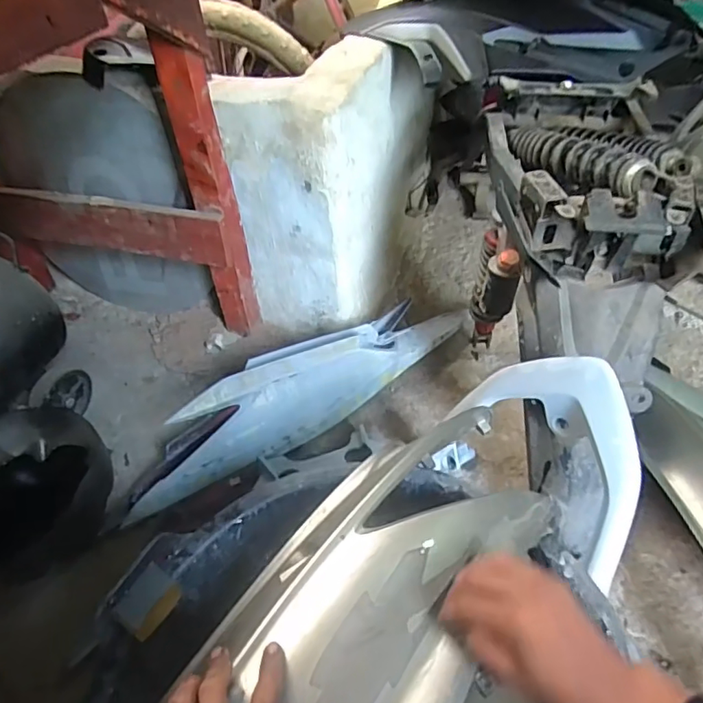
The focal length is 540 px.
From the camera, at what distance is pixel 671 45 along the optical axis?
84.4cm

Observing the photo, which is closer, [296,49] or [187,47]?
[187,47]

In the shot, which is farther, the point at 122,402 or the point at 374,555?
the point at 122,402

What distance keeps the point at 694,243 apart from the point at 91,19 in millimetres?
695

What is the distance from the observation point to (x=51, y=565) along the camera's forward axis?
72.9 centimetres

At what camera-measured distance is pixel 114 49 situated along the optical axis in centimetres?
80.7

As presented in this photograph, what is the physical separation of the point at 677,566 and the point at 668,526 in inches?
2.23

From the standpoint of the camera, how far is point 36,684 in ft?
2.286

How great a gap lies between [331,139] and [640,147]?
40.5 centimetres

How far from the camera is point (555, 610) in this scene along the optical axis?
386 millimetres

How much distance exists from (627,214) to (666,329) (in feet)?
1.835

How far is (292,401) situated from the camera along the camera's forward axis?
2.753 ft

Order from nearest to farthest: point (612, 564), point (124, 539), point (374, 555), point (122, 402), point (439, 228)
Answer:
point (374, 555) < point (612, 564) < point (124, 539) < point (122, 402) < point (439, 228)

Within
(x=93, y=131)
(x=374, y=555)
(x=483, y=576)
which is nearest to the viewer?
(x=483, y=576)

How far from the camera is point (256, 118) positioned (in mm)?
780

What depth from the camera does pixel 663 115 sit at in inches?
61.19

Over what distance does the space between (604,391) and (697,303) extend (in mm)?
657

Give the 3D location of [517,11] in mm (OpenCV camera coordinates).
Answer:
(265, -541, 859)

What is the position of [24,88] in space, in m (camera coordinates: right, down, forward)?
(-0.530, -0.426, 0.875)

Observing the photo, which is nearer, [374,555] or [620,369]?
[374,555]

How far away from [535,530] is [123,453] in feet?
2.256

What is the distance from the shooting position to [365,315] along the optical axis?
107.9 cm

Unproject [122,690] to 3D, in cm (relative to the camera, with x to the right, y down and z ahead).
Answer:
(-20.3, 30.1, 47.8)
